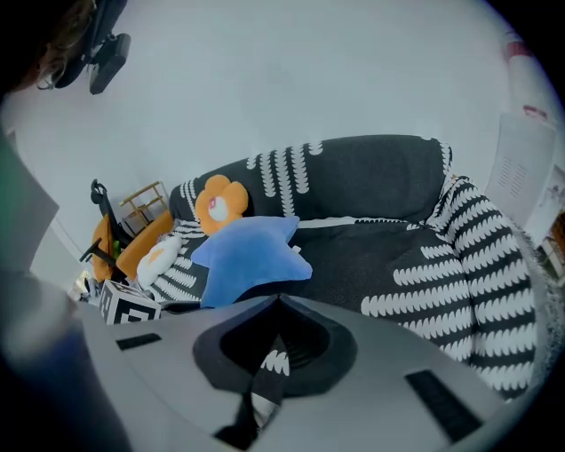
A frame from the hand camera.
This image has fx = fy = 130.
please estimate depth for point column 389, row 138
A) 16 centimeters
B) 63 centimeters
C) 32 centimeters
C
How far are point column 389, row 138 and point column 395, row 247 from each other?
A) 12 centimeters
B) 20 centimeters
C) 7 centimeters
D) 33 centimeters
D
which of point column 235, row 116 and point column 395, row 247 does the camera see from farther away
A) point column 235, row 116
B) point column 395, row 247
A
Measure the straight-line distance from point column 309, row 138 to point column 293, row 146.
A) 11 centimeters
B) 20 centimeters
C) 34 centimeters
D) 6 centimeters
D
